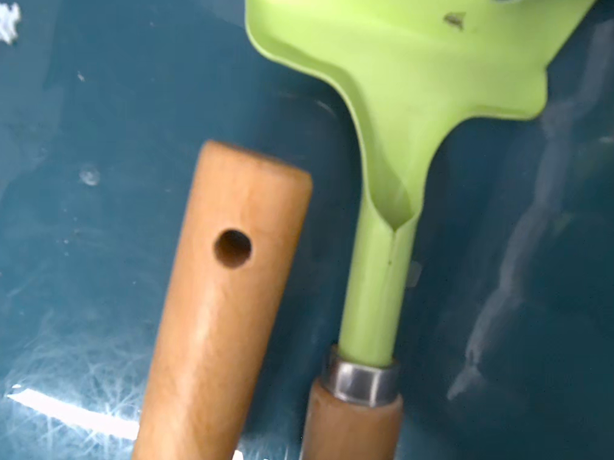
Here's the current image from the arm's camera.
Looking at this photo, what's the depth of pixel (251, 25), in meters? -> 0.090 m
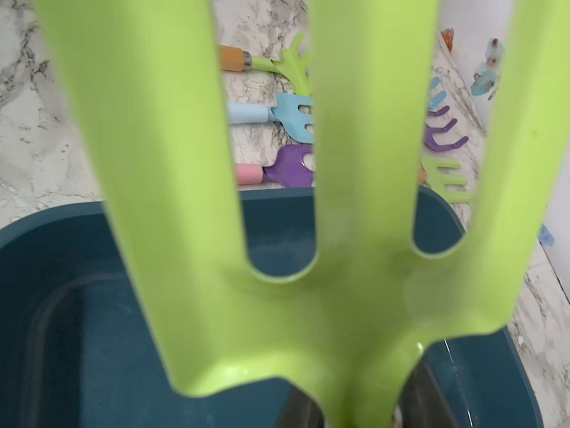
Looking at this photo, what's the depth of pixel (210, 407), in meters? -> 0.248 m
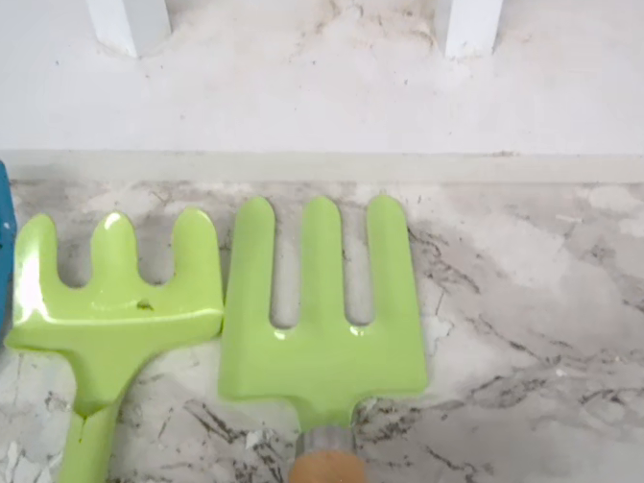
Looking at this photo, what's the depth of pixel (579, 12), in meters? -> 0.327 m
